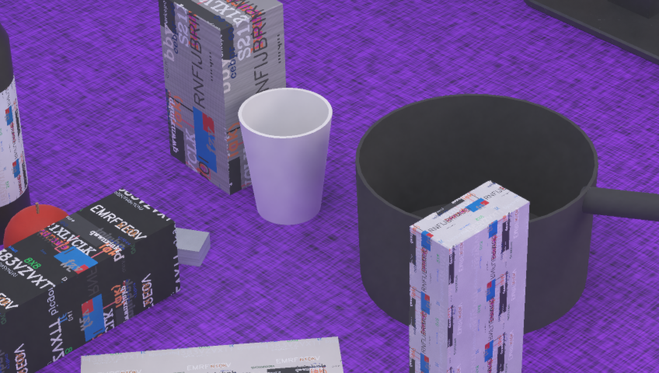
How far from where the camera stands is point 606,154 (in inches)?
70.96

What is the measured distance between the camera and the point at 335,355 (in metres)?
1.568

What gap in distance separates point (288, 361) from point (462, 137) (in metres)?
0.274

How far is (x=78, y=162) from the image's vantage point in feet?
5.936

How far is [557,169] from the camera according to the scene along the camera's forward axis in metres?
1.673

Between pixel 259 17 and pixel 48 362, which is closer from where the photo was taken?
pixel 48 362

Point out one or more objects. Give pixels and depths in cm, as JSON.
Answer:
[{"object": "pot", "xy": [466, 155], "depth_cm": 170.9}, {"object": "box", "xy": [217, 78], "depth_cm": 169.4}]

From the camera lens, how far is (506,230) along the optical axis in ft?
4.624

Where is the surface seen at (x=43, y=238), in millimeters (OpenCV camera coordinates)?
(-235, 42, 1585)

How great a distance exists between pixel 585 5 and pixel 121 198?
24.39 inches

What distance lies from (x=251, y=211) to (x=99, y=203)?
16.8cm

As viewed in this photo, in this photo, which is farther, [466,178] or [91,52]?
[91,52]

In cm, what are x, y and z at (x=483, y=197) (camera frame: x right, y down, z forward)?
(11.3, 0.8, 141.9)

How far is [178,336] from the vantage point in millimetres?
1593

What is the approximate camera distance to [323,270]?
1.664m

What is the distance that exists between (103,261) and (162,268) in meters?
0.069

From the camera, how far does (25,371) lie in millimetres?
1549

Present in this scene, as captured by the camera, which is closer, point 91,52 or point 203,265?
point 203,265
